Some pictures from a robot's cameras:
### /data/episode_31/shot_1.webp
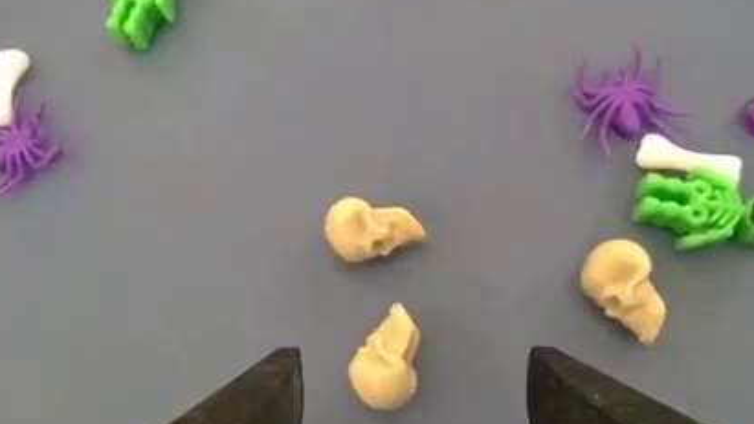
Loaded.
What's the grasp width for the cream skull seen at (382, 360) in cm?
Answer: 1.5 cm
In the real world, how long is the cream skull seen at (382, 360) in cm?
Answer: 2.1 cm
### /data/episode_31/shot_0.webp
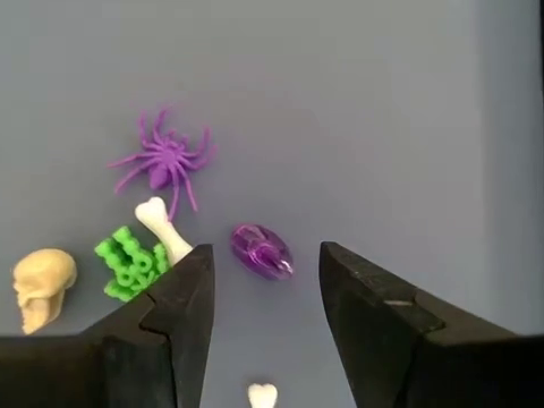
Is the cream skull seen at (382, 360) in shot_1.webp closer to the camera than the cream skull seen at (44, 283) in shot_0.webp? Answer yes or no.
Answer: no
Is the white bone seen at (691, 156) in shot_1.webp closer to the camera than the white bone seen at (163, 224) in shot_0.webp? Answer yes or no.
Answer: no
